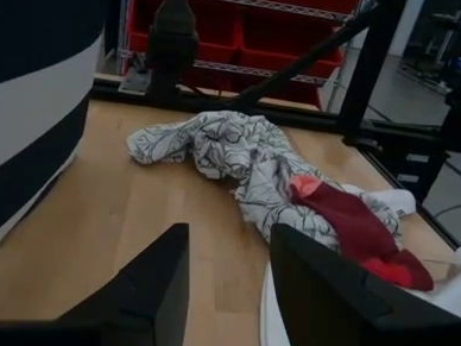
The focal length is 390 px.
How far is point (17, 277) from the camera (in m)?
0.31
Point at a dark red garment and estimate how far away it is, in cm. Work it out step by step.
Pixel: (367, 241)
Opposite edges: (302, 176), (410, 288)
Span in the image = √((410 - 302)² + (288 - 176)²) = 156 px
Actual span ≈ 15.6 cm
Distance = focal length · actual span / span in the image = 390 · 15.6 / 156 = 39.0 cm
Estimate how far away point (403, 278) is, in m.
0.32
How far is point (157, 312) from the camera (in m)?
0.06
